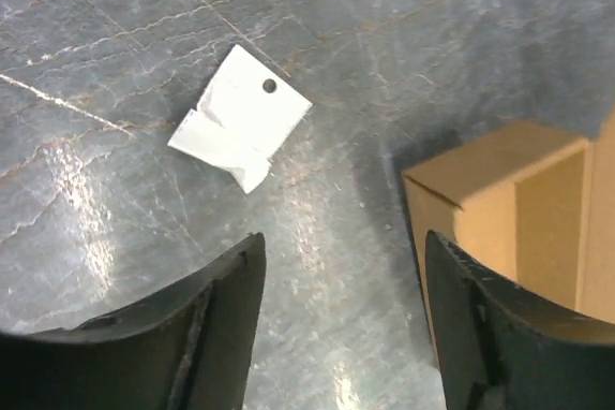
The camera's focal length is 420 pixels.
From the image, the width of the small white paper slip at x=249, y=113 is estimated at 2.0 inches.
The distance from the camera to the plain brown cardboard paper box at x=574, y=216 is 10.5 inches.
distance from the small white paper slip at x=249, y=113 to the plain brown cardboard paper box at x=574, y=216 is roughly 8.3 inches
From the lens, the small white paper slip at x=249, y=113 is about 9.3 inches away.
